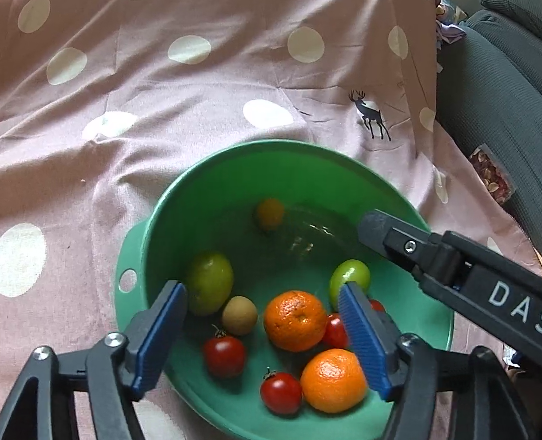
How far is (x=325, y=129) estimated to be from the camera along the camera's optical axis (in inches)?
14.88

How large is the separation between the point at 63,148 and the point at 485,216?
68.4 centimetres

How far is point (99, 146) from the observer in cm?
21.0

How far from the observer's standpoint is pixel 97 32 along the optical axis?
293mm

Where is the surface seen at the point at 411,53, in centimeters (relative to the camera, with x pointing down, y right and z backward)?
(-33.7, 28.9, -42.6)

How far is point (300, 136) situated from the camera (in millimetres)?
333

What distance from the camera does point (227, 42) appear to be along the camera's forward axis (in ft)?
1.259

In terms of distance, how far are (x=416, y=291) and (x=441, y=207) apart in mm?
265

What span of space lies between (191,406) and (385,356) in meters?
0.082

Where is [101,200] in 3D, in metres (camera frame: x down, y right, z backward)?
(-0.015, -0.136, -0.189)

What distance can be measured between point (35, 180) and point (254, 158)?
8.34 inches

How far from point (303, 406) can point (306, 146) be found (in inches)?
7.71

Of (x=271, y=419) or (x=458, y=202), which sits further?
(x=458, y=202)

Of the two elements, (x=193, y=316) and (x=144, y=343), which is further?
(x=193, y=316)

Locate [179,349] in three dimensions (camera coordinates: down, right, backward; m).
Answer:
(0.083, -0.058, -0.154)

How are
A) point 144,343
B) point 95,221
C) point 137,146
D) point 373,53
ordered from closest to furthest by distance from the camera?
point 144,343 → point 95,221 → point 137,146 → point 373,53

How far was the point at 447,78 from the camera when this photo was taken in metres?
0.503

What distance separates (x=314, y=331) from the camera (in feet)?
0.566

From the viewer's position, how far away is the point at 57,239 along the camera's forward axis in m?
0.184

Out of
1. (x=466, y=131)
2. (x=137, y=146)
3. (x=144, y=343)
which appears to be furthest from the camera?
(x=466, y=131)

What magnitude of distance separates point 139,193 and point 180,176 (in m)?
0.069

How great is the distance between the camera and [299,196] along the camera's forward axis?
24.1 cm

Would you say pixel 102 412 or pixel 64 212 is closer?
pixel 102 412
